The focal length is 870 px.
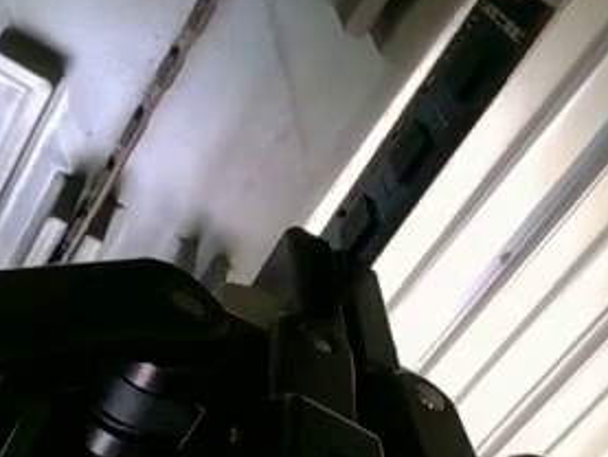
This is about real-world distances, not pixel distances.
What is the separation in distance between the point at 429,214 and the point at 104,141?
92 millimetres

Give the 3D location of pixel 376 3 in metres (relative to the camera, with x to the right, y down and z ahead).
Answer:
(0.016, -0.049, 0.199)

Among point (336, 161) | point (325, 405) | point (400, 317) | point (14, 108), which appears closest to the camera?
point (325, 405)

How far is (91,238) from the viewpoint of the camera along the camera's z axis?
0.236 meters

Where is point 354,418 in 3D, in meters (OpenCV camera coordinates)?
(0.006, 0.023, 0.104)

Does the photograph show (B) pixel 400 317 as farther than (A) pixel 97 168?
Yes

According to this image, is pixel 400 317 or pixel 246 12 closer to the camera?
pixel 246 12

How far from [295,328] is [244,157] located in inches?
4.73

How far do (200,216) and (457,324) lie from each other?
0.085m

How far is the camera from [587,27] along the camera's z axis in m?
0.228

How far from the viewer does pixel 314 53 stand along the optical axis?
225mm

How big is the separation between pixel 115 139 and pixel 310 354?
0.435 feet

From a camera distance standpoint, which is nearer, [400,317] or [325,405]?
[325,405]

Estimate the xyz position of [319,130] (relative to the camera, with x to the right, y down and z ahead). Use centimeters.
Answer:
(0.4, -2.5, 23.4)

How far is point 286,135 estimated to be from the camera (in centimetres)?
23.5

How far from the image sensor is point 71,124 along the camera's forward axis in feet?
0.747

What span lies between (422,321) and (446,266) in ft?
0.065

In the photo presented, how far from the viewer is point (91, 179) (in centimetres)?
23.5

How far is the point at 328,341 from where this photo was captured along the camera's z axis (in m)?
0.123

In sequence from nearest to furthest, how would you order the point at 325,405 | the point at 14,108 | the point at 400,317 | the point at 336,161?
the point at 325,405 < the point at 14,108 < the point at 336,161 < the point at 400,317

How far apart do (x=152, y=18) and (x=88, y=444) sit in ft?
0.448

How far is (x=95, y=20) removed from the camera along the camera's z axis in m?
0.217

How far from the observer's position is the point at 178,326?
107 mm
